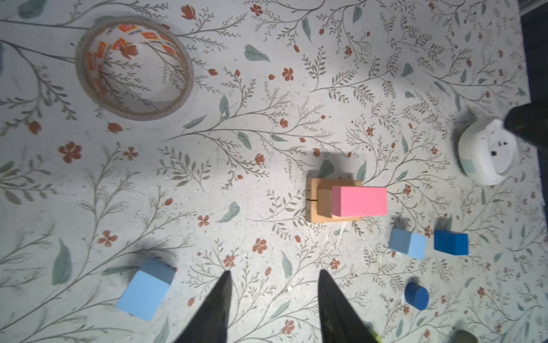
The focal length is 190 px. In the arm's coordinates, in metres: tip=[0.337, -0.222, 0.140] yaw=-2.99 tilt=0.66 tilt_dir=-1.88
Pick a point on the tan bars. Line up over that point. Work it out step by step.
Tan bars: pixel (311, 204)
Spot straight below the gripper: (234, 234)
Error right in the image ≈ 0.088 m
Error up in the image ≈ 0.029 m
Image right, in the arm's axes = (cos(yaw), sin(yaw)) = (cos(-2.99), sin(-2.99)) = (-0.989, -0.151)
Image up, in the arm's axes = (-sin(yaw), cos(yaw)) = (0.151, -0.989)
Move = error right × image right + error up × image up = 0.088 × (-0.989, -0.151) + 0.029 × (0.151, -0.989) = (-0.083, -0.042) m
Goal = tip + move = (0.337, -0.222) + (-0.083, -0.042) = (0.254, -0.264) m
Distance to move = √((-0.083)² + (-0.042)²) = 0.093 m
Already lined up (within 0.02 m)? 0.093 ≥ 0.02, so no
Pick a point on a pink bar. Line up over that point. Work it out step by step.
Pink bar: pixel (358, 201)
Spot straight below the gripper: (234, 234)
Error right in the image ≈ 0.116 m
Error up in the image ≈ 0.033 m
Image right, in the arm's axes = (cos(yaw), sin(yaw)) = (cos(-2.99), sin(-2.99)) = (-0.989, -0.151)
Image up, in the arm's axes = (-sin(yaw), cos(yaw)) = (0.151, -0.989)
Move = error right × image right + error up × image up = 0.116 × (-0.989, -0.151) + 0.033 × (0.151, -0.989) = (-0.110, -0.050) m
Goal = tip + move = (0.337, -0.222) + (-0.110, -0.050) = (0.227, -0.272) m
Distance to move = √((-0.110)² + (-0.050)²) = 0.121 m
Already lined up (within 0.02 m)? 0.121 ≥ 0.02, so no
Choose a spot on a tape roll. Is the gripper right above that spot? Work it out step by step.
Tape roll: pixel (134, 68)
Spot straight below the gripper: (234, 234)
Error right in the image ≈ -0.103 m
Error up in the image ≈ 0.158 m
Image right, in the arm's axes = (cos(yaw), sin(yaw)) = (cos(-2.99), sin(-2.99)) = (-0.989, -0.151)
Image up, in the arm's axes = (-sin(yaw), cos(yaw)) = (0.151, -0.989)
Move = error right × image right + error up × image up = -0.103 × (-0.989, -0.151) + 0.158 × (0.151, -0.989) = (0.126, -0.141) m
Goal = tip + move = (0.337, -0.222) + (0.126, -0.141) = (0.463, -0.363) m
Distance to move = √(0.126² + (-0.141)²) = 0.189 m
Lined up (within 0.02 m)? 0.189 ≥ 0.02, so no
